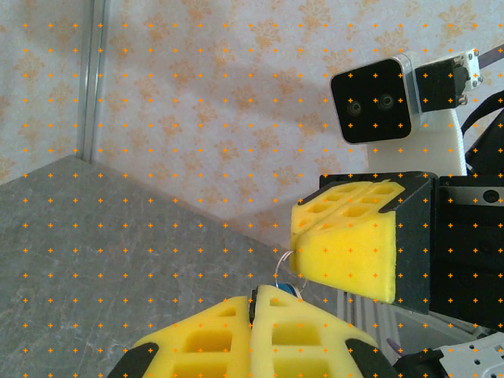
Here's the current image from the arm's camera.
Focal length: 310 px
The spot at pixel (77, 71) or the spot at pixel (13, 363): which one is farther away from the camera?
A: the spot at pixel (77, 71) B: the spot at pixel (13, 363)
A
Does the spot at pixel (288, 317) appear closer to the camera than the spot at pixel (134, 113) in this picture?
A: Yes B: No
A
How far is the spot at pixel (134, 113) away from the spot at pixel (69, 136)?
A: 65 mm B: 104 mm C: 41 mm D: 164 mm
D
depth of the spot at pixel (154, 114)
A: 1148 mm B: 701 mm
B
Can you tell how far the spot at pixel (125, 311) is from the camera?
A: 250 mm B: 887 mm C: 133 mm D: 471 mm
D
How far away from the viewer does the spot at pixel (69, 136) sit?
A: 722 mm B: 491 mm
A
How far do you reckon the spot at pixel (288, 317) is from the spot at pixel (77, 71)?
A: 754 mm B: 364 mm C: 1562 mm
A
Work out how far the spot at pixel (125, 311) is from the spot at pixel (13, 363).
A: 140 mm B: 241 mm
A
